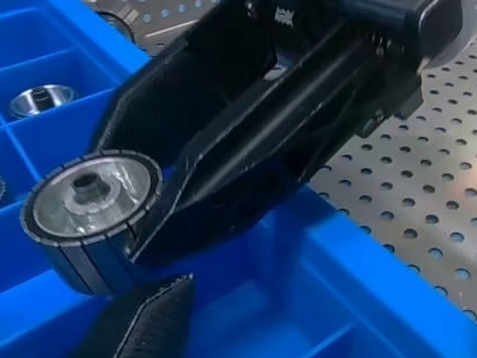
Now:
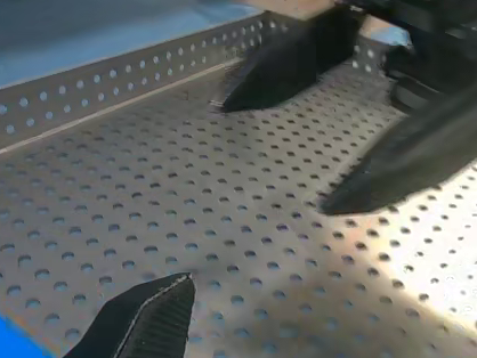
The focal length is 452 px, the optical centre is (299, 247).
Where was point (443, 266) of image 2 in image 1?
out of view
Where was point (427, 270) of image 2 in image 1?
out of view
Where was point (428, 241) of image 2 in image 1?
out of view
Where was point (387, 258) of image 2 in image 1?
out of view
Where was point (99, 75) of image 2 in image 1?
out of view
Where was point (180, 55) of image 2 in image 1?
out of view
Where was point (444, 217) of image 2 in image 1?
out of view
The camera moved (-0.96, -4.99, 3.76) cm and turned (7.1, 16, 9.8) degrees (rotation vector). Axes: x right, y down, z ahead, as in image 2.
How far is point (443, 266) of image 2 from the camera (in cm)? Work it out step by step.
In image 1: out of view, so can't triangulate
Estimated depth ≈ 25.3 cm
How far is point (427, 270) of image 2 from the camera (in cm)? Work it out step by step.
In image 1: out of view, so can't triangulate
Estimated depth ≈ 24.7 cm
